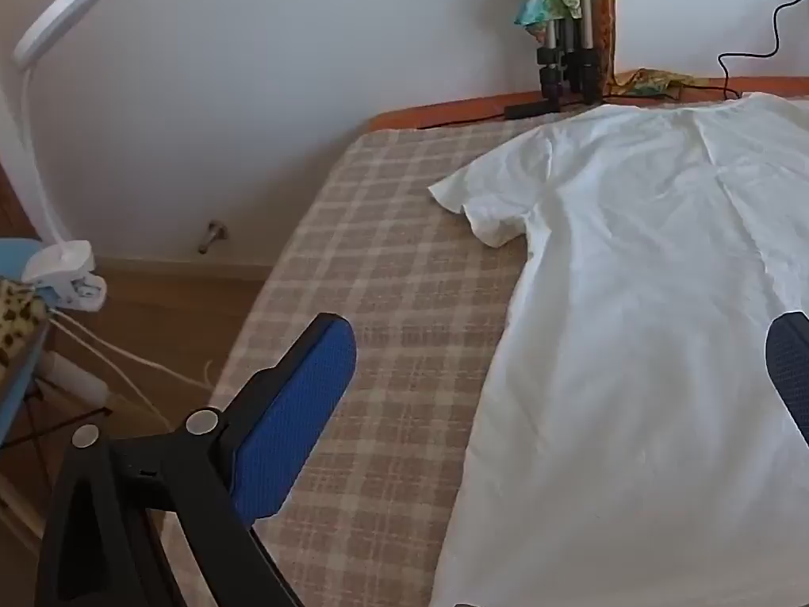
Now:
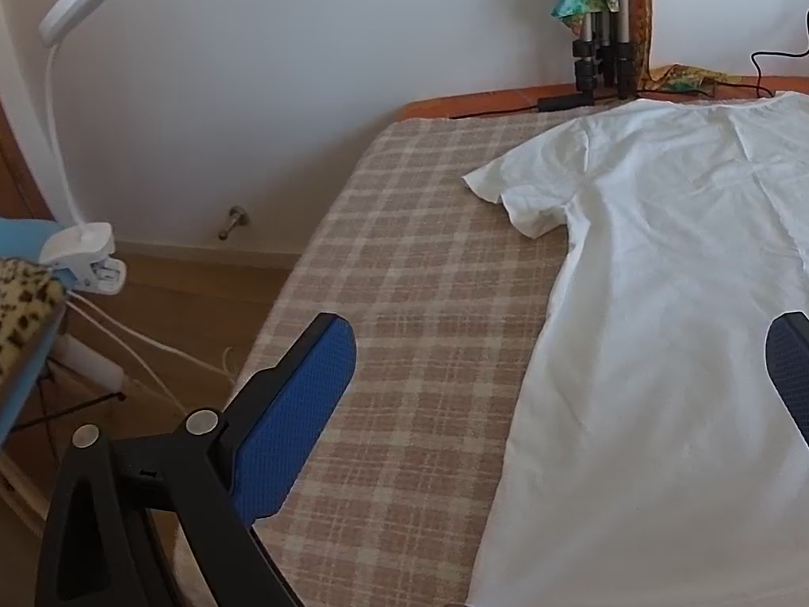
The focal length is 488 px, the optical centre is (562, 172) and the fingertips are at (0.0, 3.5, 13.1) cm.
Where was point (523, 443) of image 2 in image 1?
[482, 451]
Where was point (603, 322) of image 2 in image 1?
[562, 330]
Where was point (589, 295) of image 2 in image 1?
[548, 304]
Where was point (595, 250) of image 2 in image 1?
[554, 258]
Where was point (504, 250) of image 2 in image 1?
[467, 260]
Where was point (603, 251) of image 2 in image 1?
[563, 260]
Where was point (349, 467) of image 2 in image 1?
[317, 475]
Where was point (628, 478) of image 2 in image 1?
[586, 484]
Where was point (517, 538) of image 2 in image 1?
[477, 544]
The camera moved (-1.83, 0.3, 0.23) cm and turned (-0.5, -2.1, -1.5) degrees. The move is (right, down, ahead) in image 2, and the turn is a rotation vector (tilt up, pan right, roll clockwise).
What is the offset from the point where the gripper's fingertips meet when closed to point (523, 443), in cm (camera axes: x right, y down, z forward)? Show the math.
Same point in image 1: (482, 451)
Lens distortion: too large to triangulate
Estimated depth ≈ 24.6 cm
Right of the camera ≈ -2.2 cm
Down from the camera ≈ 15.5 cm
Offset = (right, down, depth) - fingertips = (-2.2, 15.5, 24.6) - (0.0, 3.5, 13.1) = (-2.2, 12.0, 11.5) cm
Between the fingers? no
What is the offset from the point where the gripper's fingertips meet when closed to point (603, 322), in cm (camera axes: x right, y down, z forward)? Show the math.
Same point in image 1: (562, 330)
Lens distortion: too large to triangulate
Estimated depth ≈ 30.7 cm
Right of the camera ≈ 2.7 cm
Down from the camera ≈ 9.8 cm
Offset = (right, down, depth) - fingertips = (2.7, 9.8, 30.7) - (0.0, 3.5, 13.1) = (2.7, 6.3, 17.6) cm
Between the fingers? no
